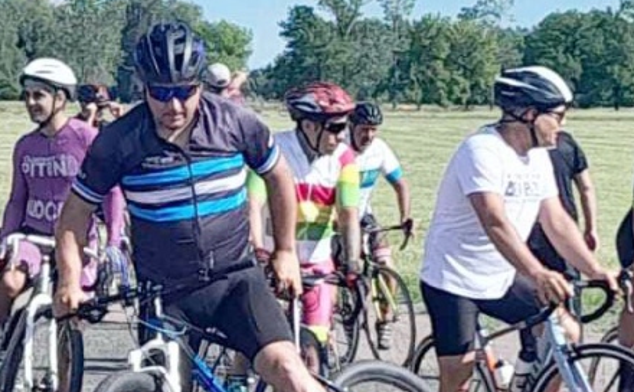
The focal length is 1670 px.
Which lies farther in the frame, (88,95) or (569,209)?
(88,95)

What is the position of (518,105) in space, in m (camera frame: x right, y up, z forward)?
(0.84, 0.38, 7.11)

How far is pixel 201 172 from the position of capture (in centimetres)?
595

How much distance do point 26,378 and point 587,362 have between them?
2.72 meters

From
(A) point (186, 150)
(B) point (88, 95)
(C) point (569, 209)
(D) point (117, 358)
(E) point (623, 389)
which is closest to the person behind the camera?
(A) point (186, 150)

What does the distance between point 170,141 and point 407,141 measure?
58066mm

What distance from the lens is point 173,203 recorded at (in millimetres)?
5962

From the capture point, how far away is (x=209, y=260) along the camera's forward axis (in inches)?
235

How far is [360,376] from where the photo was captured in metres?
6.37

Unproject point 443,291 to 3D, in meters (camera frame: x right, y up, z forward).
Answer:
(0.54, -0.41, 7.24)

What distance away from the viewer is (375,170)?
12.5 metres

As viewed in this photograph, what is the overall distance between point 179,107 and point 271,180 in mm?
581

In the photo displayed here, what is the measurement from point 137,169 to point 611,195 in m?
28.4

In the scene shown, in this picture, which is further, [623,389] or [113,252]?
[113,252]

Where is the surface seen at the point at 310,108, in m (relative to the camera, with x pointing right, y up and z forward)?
(-0.04, 0.46, 8.89)

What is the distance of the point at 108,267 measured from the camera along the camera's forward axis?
9.81 m

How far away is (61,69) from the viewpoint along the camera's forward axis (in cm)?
865

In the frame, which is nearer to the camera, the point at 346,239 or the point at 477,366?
the point at 477,366

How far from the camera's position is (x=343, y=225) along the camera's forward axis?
928 cm

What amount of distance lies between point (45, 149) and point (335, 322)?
143 inches

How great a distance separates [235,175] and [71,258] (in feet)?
2.19

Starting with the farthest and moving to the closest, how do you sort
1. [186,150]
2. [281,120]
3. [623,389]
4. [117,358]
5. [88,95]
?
[281,120] > [88,95] > [117,358] > [623,389] > [186,150]

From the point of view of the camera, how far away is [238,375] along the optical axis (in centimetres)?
727
